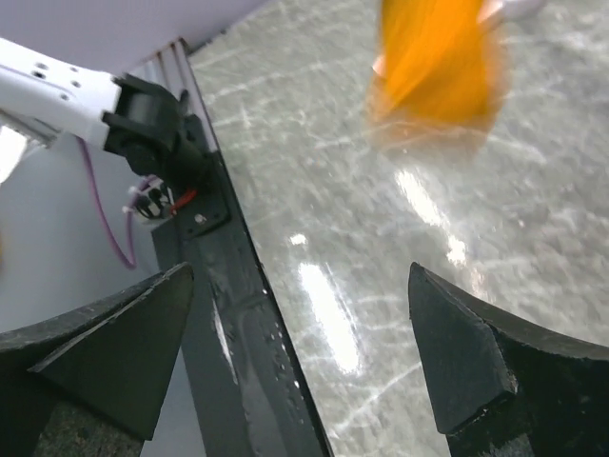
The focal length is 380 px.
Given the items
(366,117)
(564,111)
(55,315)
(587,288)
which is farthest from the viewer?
(55,315)

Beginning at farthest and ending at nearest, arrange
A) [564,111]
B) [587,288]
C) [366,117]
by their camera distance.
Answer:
[366,117], [564,111], [587,288]

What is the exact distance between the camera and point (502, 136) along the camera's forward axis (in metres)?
0.390

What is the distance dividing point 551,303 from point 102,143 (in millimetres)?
464

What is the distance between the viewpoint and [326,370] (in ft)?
1.199

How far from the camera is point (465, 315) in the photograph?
0.092 metres

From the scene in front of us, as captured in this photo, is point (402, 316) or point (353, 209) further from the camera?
point (353, 209)

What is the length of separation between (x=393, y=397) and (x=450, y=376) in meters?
0.264

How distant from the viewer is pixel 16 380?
62mm

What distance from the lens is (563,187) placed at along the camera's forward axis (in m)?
0.351

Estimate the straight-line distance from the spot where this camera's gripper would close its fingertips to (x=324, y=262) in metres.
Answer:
0.261

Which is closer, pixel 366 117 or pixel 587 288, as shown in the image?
pixel 587 288

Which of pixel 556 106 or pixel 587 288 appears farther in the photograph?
pixel 556 106

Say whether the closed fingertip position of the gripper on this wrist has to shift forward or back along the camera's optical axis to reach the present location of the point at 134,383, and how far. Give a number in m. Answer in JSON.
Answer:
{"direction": "back", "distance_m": 0.048}

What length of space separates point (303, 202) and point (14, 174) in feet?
1.934

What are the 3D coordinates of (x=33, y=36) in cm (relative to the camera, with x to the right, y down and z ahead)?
(-42.9, -29.3, 57.2)

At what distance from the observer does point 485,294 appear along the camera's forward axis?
0.341 meters

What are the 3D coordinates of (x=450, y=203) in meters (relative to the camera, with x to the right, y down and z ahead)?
(0.143, -0.024, 0.384)

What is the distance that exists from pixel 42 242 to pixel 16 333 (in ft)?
2.040

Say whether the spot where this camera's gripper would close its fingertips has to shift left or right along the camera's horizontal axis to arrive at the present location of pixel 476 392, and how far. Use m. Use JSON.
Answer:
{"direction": "right", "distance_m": 0.043}

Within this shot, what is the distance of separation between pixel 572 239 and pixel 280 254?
28.9 cm

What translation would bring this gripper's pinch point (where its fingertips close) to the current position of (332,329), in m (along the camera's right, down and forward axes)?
(0.027, 0.086, 0.229)

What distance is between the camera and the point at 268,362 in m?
0.386

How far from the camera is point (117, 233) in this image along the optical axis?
533 mm

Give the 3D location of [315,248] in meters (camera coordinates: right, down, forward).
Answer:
(0.004, 0.024, 0.419)

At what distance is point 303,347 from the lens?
38.2cm

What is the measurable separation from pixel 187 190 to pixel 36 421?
0.455 m
